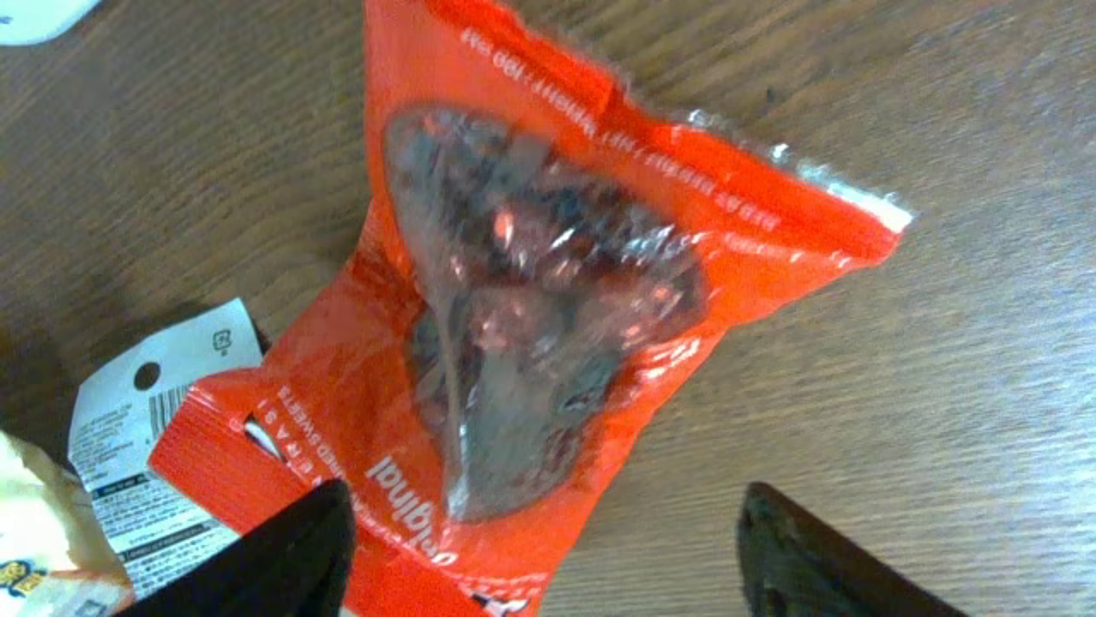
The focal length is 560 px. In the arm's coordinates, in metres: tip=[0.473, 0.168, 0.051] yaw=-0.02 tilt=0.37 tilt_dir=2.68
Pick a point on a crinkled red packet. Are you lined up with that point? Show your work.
Crinkled red packet: pixel (584, 233)
Where the gripper would land: (584, 438)
Gap right in the image ≈ 0.001 m
Gap up in the image ≈ 0.044 m
Image right, in the arm's axes = (cos(yaw), sin(yaw)) = (cos(-0.02), sin(-0.02)) = (1.000, -0.020)
Image up, in the arm's axes = (-sin(yaw), cos(yaw)) = (0.020, 1.000)
Move = gap right × image right + gap up × image up = 0.001 × (1.000, -0.020) + 0.044 × (0.020, 1.000) = (0.002, 0.044) m
New position = tip + move = (0.473, 0.168) + (0.002, 0.044) = (0.475, 0.212) m
Distance to move = √(0.002² + 0.044²) = 0.044 m
Lined up (within 0.02 m)? 0.044 ≥ 0.02, so no
